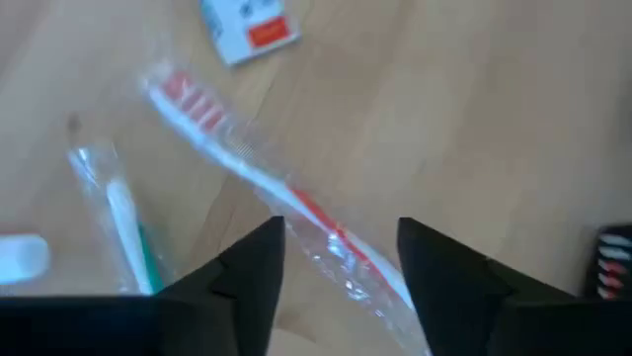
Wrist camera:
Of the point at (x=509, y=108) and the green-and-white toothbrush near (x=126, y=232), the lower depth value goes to the green-and-white toothbrush near (x=126, y=232).
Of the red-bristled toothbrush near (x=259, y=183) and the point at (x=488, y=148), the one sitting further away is the point at (x=488, y=148).
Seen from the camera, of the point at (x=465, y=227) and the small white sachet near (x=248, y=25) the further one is the point at (x=465, y=227).
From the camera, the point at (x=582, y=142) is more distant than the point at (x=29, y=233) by 2 in.
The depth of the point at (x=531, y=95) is 7 in.
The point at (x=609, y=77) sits 7 in from the camera.
